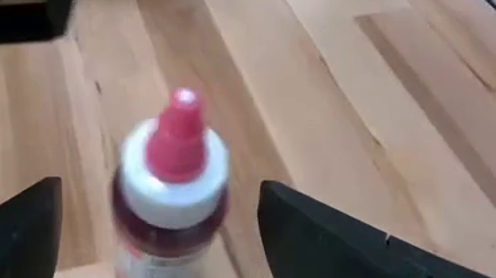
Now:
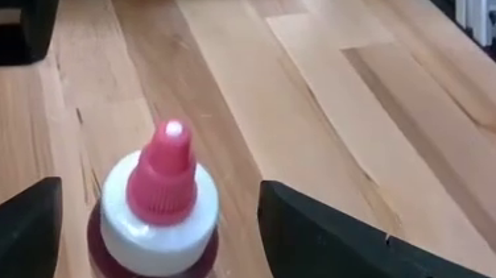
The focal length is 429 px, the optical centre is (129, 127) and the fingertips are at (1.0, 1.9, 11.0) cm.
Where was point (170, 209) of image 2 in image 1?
[184, 169]
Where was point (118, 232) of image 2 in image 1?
[137, 189]
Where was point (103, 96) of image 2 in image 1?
[120, 69]
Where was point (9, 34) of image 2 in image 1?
[34, 14]
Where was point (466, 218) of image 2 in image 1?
[473, 181]
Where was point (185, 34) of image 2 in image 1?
[199, 6]
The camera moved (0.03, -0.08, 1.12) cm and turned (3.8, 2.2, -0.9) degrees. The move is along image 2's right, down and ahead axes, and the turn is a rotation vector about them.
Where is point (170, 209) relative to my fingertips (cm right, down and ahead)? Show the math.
Match in image 1: (184, 169)
Lens distortion: small
With the camera's turn undone = (184, 169) rotated by (-3.8, -2.2, 0.9) degrees = (167, 198)
Shift in y = 198 - 209 = -11 px
Pixels from centre = 198 - 127 = 71 px
Depth = (focal length × move down - pixels from centre × move ahead) / shift = (429 × (-0.08) - 71 × 1.12) / (-11) = (-34.32 - 79.52) / (-11) = -113.84 / (-11) = 10.3 cm
Right of the camera = (x - centre x) × depth / focal length = (170 - 129) × 10.3 / 429 = 1.0 cm
Down from the camera = (y - centre y) × depth / focal length = (209 - 127) × 10.3 / 429 = 2.0 cm
From the fingertips = (right, down, depth) - fingertips = (1.0, 2.0, 10.3) - (1.0, 1.9, 11.0) = (0.0, 0.1, -0.7) cm
If I closed now, would that point be between the fingertips? yes
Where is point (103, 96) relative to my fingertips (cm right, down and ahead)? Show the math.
Match in image 1: (120, 69)
Lens distortion: small
With the camera's turn undone = (120, 69) rotated by (-3.8, -2.2, 0.9) degrees = (104, 97)
Shift in x = 104 - 103 = 1 px, too small to triangulate
Estimated depth ≈ 24.1 cm
Right of the camera = (x - centre x) × depth / focal length = (103 - 129) × 24.1 / 429 = -1.5 cm
Down from the camera = (y - centre y) × depth / focal length = (96 - 127) × 24.1 / 429 = -1.7 cm
From the fingertips = (right, down, depth) - fingertips = (-1.5, -1.7, 24.1) - (1.0, 1.9, 11.0) = (-2.5, -3.6, 13.1) cm
If I closed now, would that point be between the fingertips? no
